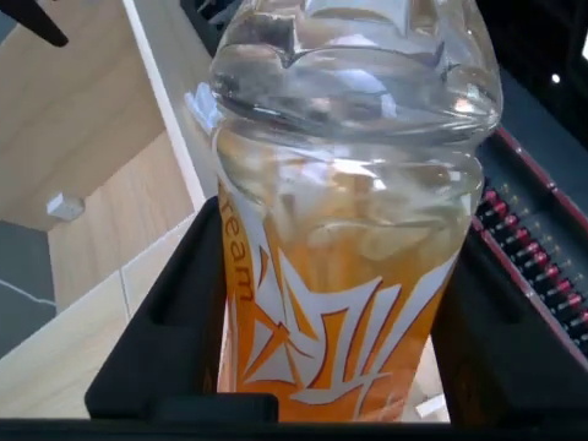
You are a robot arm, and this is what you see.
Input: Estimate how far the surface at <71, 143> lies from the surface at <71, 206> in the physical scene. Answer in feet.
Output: about 0.8 ft
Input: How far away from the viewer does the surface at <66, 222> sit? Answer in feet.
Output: about 4.7 ft
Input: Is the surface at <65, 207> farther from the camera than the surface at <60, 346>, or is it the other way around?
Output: the surface at <65, 207>
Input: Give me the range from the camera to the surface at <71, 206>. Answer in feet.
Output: about 4.4 ft
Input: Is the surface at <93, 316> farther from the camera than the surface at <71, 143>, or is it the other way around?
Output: the surface at <71, 143>
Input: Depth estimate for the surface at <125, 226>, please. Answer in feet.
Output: about 4.2 ft
